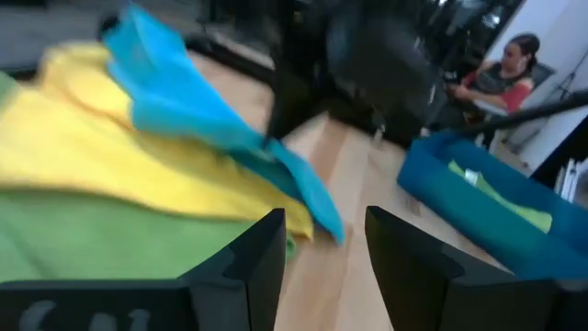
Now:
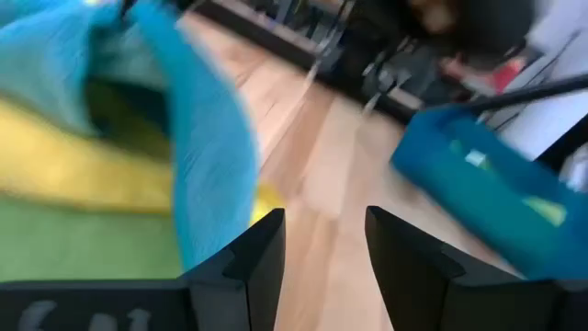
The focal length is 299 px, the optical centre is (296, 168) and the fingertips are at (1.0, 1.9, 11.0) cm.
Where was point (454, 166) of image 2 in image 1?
[451, 184]
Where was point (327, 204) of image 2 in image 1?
[343, 215]
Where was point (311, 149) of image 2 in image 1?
[331, 173]
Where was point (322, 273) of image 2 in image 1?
[340, 271]
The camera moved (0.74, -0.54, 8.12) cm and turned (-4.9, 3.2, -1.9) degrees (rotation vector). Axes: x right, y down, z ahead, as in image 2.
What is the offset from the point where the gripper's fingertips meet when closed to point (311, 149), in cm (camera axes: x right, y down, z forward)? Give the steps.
Same point in image 1: (331, 173)
Lens distortion: small
Without the rotation = (331, 173) rotated by (4.9, -3.2, 1.9) degrees = (314, 148)
Parallax in x = 314 - 311 = 3 px, too small to triangulate
Depth: about 32.2 cm
Right of the camera = (x - centre x) * depth / focal length = (311 - 296) * 32.2 / 299 = 1.6 cm
Down from the camera = (y - centre y) * depth / focal length = (149 - 168) * 32.2 / 299 = -2.0 cm
Offset = (right, down, depth) - fingertips = (1.6, -2.0, 32.2) - (1.0, 1.9, 11.0) = (0.6, -3.9, 21.2) cm
Between the fingers? no
